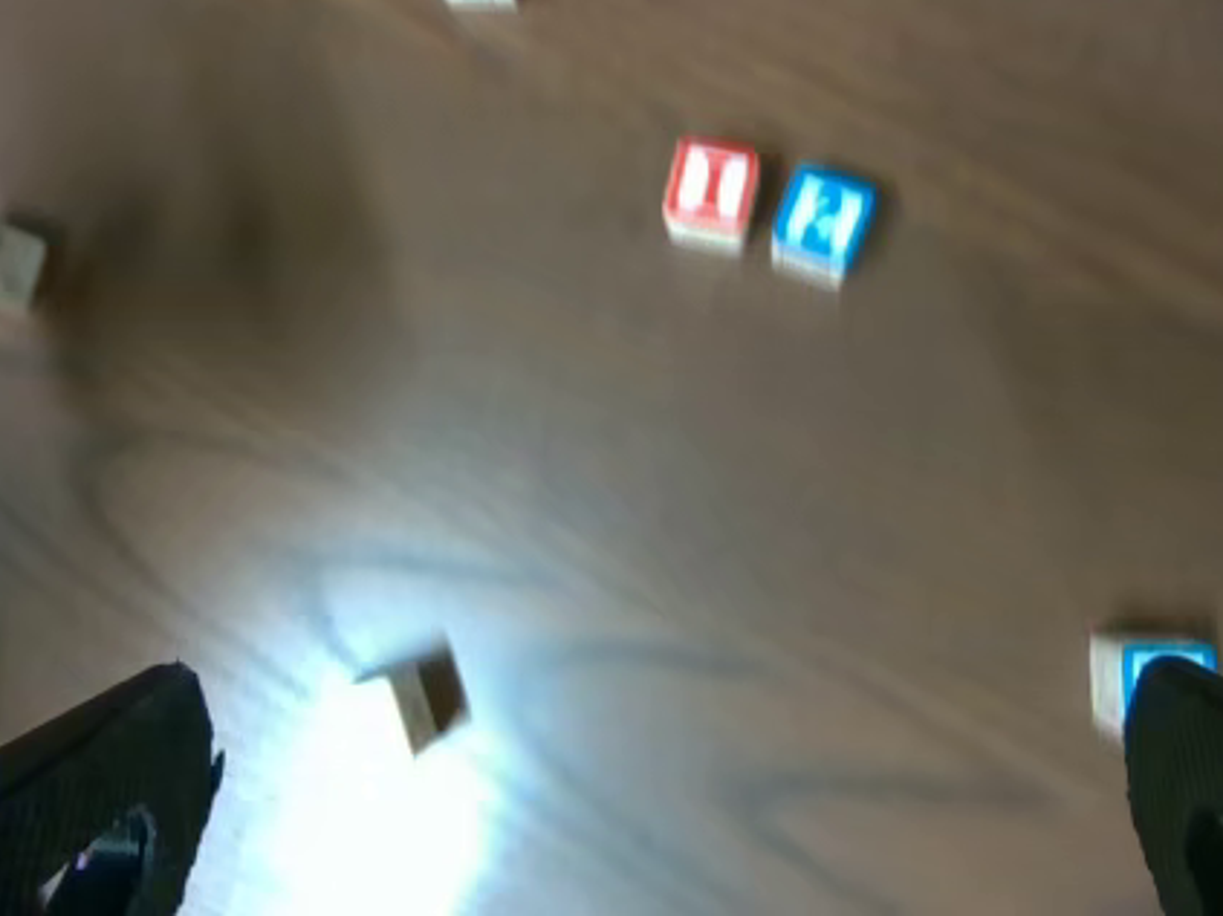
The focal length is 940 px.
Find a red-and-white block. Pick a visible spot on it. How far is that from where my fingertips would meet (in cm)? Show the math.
Where the fingertips would meet: pixel (651, 736), depth: about 9.5 cm
Red-and-white block: pixel (709, 195), depth: about 34.3 cm
Forward = object depth - fingertip depth = 34.3 - 9.5 = 24.8 cm
Right of the fingertips: about 2.1 cm
Down from the fingertips: about -10.6 cm
Distance = sqrt(forward^2 + right^2 + down^2) = sqrt(24.8^2 + 2.1^2 + (-10.6)^2) = 27.1 cm
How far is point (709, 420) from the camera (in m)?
0.364
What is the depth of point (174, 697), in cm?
9.0
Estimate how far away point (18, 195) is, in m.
0.408
